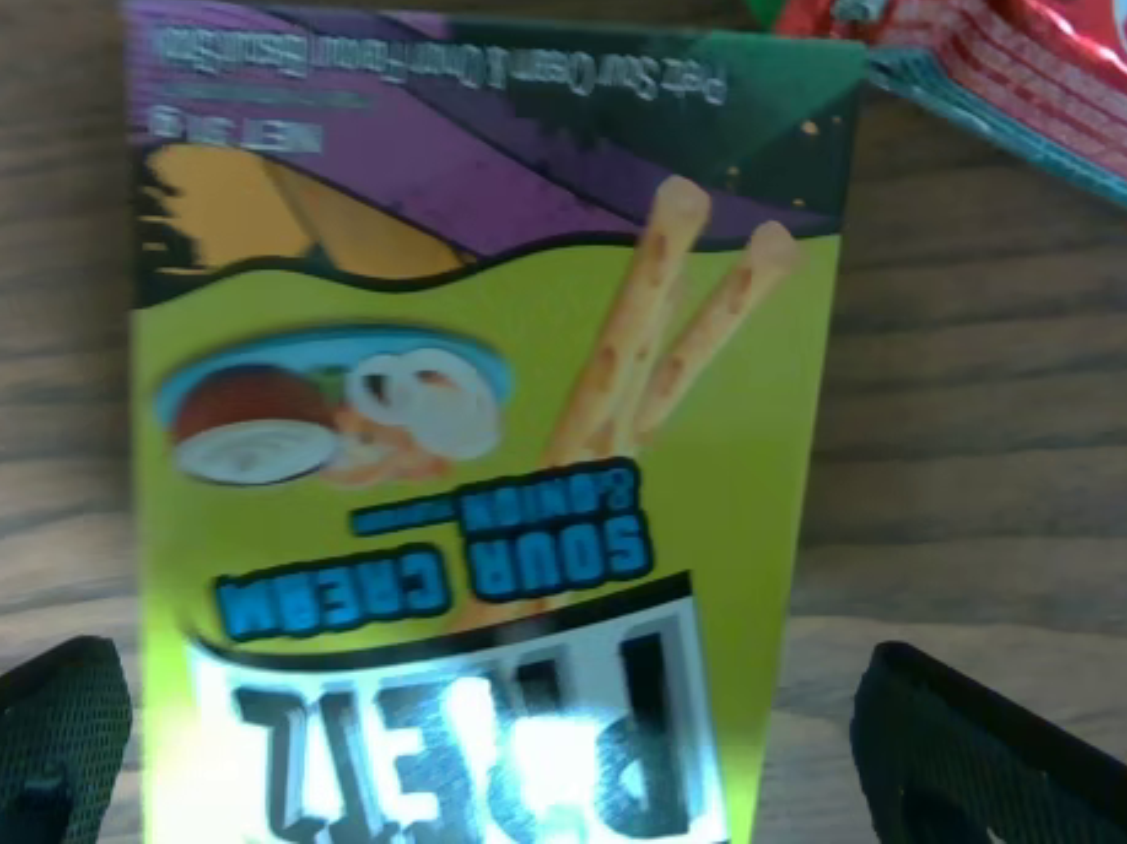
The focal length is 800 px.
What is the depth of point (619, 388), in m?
0.089
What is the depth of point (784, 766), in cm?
12.8
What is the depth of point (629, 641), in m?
0.094
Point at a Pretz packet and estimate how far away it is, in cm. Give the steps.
Location: (489, 219)
Opposite edges: (133, 420), (811, 420)
Size in the image = 811 - 133 = 678 px
Real size ~ 7.7 cm
Distance = focal length * real size / size in the image = 800 * 7.7 / 678 = 9.1 cm
